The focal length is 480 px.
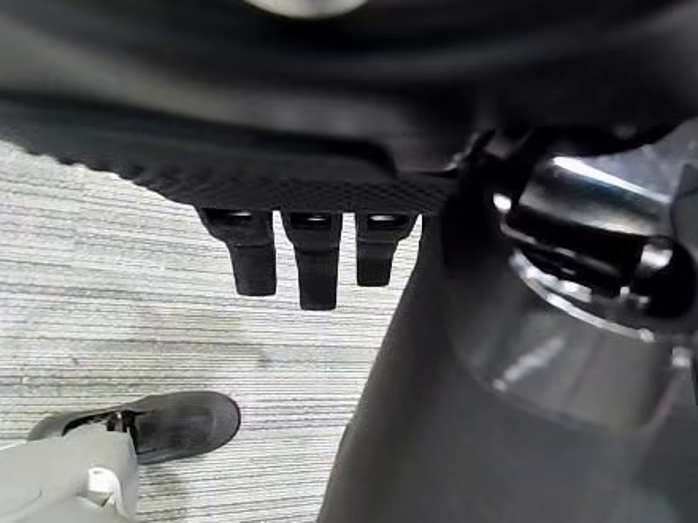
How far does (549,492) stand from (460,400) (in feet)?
0.055

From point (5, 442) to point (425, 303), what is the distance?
0.626 metres

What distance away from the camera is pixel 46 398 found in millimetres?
561

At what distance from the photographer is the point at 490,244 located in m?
0.064

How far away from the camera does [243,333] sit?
0.627 m

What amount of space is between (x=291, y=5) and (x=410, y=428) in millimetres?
58

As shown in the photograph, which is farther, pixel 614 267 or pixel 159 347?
pixel 159 347

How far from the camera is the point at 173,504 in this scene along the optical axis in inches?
22.68

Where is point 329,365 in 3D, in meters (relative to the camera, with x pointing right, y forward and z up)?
(-0.025, 0.650, -0.140)

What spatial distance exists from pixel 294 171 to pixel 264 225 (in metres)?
0.063

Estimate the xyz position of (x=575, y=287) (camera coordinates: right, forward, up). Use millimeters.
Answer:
(29, 59, -3)

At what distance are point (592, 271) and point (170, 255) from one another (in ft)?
2.006

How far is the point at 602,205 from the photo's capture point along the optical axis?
6.2 cm

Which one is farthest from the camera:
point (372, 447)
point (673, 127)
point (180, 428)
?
point (180, 428)

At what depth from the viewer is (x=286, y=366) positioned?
63.5 centimetres

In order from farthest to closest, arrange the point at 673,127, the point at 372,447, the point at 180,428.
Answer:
the point at 180,428 → the point at 372,447 → the point at 673,127

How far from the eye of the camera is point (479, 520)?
0.219ft

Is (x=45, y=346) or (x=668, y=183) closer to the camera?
(x=668, y=183)

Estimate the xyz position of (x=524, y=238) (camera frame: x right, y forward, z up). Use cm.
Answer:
(2.4, 6.4, 0.3)

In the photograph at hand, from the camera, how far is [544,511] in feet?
0.207

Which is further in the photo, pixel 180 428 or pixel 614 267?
pixel 180 428

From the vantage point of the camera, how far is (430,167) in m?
0.068

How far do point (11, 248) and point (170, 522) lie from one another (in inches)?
14.20
